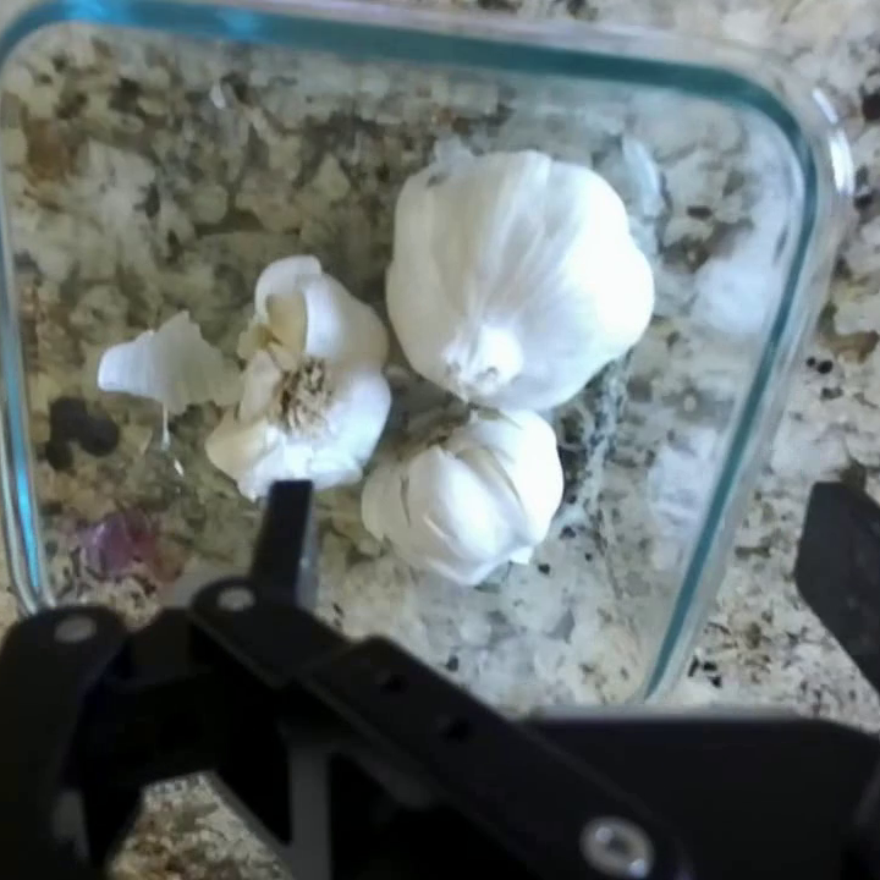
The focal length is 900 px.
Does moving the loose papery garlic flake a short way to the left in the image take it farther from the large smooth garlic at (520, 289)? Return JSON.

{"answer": "yes"}

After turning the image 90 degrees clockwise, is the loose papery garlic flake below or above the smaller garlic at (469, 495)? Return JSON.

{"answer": "above"}

